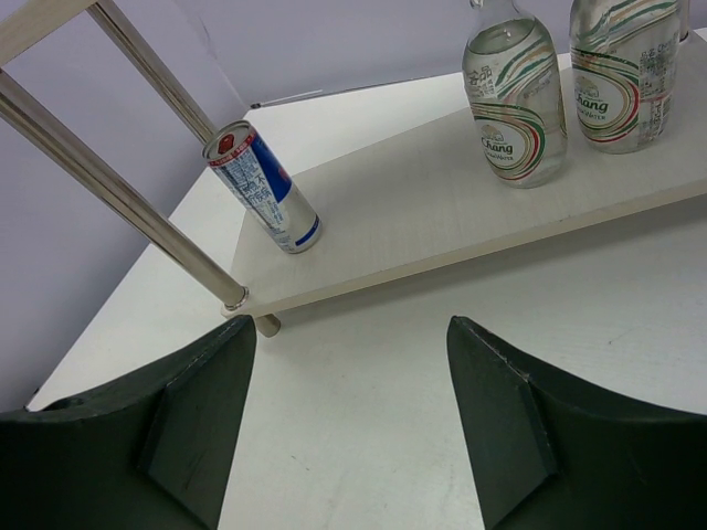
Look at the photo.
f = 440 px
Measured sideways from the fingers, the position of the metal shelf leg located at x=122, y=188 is 17.7 cm left.
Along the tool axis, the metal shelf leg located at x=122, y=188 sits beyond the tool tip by 18.0 cm.
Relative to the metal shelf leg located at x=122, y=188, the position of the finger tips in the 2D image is lower.
